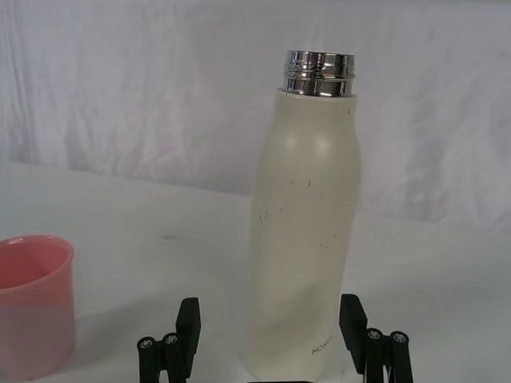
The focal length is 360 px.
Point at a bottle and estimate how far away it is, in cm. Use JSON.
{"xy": [304, 200], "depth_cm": 19.2}
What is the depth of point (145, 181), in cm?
67.7
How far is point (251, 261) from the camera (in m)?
0.24
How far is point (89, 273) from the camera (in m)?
0.37
